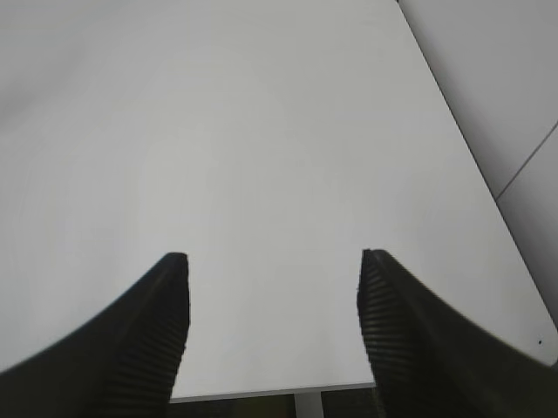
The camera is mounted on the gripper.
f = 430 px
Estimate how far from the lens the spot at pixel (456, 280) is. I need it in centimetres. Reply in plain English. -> In this image, the depth of the spot at pixel (456, 280) is roughly 39.1 cm.
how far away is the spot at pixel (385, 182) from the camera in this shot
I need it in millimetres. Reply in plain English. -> The range from the camera to the spot at pixel (385, 182) is 454 mm.
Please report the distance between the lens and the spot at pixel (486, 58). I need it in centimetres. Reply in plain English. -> The depth of the spot at pixel (486, 58) is 43.6 cm.
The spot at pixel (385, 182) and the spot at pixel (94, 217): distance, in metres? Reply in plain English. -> The actual distance between the spot at pixel (385, 182) and the spot at pixel (94, 217) is close to 0.292 m.
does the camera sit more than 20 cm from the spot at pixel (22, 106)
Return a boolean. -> true
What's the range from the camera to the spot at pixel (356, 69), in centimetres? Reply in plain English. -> From the viewpoint of this photo, the spot at pixel (356, 69) is 56.6 cm away.
